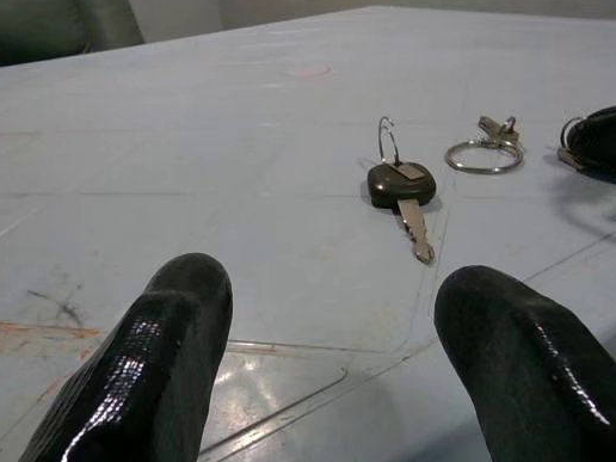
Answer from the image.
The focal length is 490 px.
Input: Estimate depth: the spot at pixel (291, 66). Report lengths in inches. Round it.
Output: Around 22 inches
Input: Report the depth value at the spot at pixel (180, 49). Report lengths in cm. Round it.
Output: Around 72 centimetres
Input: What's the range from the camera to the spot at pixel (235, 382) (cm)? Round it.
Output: Around 17 centimetres
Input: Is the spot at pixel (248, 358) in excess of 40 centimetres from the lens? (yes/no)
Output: No
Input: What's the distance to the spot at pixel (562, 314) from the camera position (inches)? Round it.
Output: Around 3 inches
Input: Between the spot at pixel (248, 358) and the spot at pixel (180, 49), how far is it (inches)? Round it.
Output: Around 26 inches
